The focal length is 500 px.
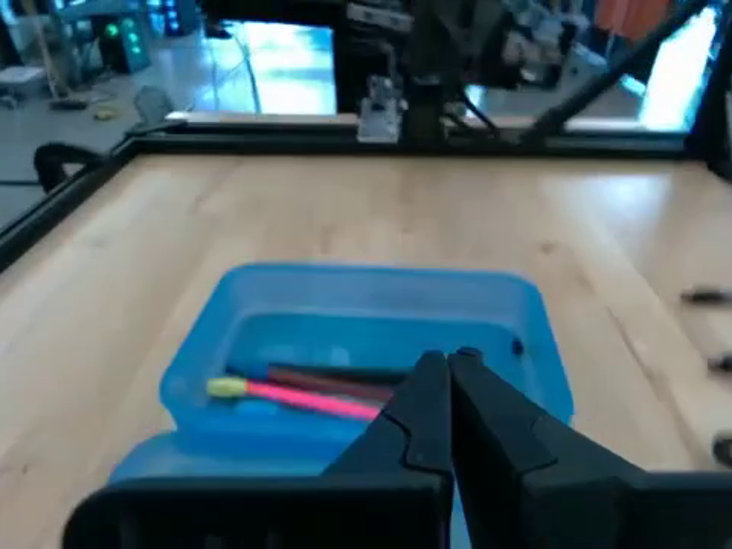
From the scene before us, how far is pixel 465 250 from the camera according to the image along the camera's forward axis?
1.458 feet

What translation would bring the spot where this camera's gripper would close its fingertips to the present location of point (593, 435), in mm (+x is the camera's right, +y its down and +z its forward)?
(116, 73, 168)

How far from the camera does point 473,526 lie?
84mm

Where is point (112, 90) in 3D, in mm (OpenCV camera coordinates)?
(-1765, -1281, 3539)

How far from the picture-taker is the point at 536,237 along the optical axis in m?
0.462

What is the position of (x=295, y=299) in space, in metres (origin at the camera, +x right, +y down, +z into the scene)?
(-0.050, 0.018, 0.358)

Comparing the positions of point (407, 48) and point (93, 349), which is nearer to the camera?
point (93, 349)

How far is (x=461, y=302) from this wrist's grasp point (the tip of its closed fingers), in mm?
244

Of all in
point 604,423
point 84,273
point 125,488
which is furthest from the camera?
point 84,273

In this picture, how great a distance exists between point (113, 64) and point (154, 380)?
4063mm

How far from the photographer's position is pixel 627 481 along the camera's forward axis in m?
0.037

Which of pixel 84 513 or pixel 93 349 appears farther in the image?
pixel 93 349

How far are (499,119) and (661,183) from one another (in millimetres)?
219

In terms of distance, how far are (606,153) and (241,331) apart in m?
0.513

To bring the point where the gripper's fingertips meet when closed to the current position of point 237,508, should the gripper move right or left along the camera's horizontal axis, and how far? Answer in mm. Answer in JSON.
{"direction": "left", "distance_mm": 26}

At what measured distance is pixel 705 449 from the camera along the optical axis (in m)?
0.266

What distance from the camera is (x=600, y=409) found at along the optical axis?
292mm

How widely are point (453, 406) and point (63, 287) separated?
0.411m

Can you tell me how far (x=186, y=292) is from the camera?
15.65 inches

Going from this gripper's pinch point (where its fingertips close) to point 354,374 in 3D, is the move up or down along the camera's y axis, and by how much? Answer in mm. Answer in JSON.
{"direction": "down", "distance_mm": 42}

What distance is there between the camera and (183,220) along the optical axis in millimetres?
497

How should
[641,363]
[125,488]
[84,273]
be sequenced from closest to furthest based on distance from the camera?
[125,488]
[641,363]
[84,273]

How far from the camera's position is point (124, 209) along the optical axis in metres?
0.517

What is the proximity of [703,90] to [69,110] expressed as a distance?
12.351 ft

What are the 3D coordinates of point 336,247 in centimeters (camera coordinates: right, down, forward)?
(-2.6, -2.4, 44.9)

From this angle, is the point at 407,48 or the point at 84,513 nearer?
the point at 84,513
